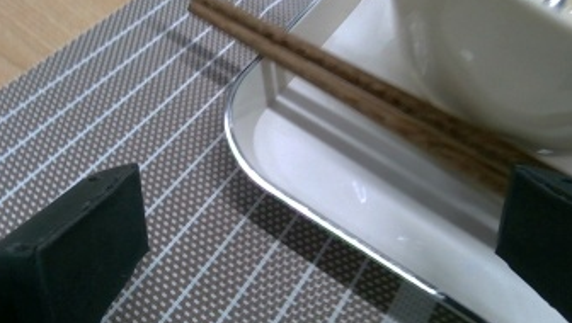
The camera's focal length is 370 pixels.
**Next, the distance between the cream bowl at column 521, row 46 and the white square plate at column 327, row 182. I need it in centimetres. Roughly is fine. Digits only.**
7

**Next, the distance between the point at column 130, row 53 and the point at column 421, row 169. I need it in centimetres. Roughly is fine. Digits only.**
12

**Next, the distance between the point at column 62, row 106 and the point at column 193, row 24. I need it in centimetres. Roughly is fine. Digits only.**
6

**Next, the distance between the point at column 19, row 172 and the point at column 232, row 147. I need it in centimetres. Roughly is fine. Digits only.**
7

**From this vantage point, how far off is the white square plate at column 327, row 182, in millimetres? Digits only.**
123

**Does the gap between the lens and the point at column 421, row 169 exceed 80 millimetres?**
yes

